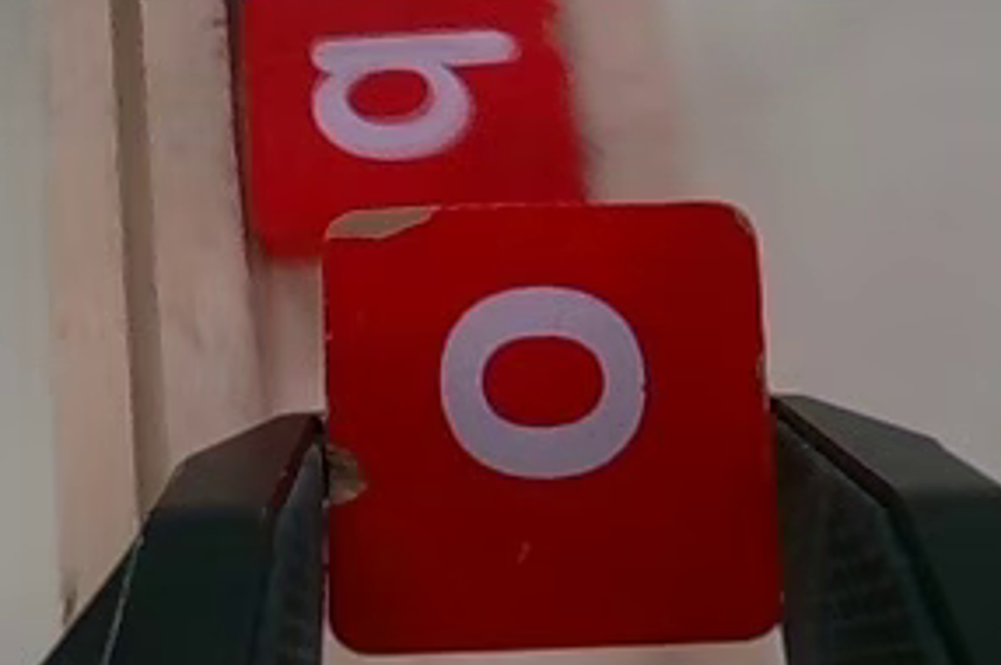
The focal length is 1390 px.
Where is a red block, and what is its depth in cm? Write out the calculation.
Position in the image: (547, 407)
Edge pixels: (548, 206), (555, 644)
Size in pixels = √((555 − 548)² + (644 − 206)²) = 438 px
Physical size ≈ 3.0 cm
Depth = focal length × physical size / size in pixels = 1390 × 3.0 / 438 = 9.5 cm
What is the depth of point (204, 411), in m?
0.121
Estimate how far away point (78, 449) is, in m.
0.122
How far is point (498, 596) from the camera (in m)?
0.095
